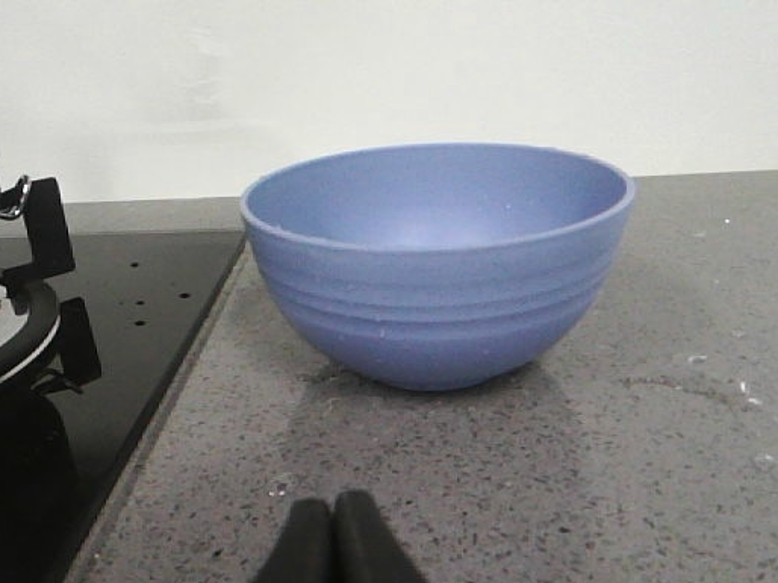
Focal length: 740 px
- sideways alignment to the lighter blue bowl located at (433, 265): right 3.1 centimeters
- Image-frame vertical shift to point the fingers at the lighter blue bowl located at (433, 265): up
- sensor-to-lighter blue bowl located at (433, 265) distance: 22.7 centimeters
